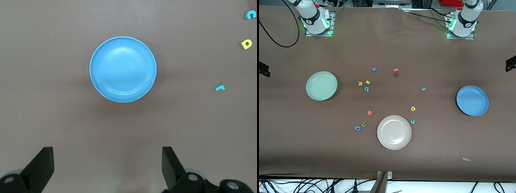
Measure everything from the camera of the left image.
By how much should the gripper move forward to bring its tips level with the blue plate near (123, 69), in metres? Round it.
Looks like 0.40 metres.
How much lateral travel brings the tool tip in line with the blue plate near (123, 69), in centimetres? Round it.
Close to 2 centimetres to the right.
